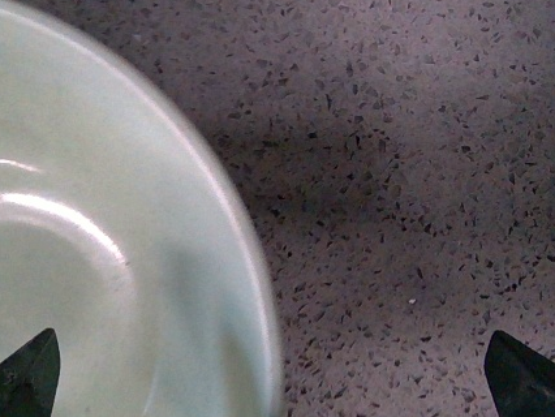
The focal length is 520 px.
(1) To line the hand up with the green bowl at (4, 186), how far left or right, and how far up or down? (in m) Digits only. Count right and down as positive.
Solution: [-0.061, -0.014]
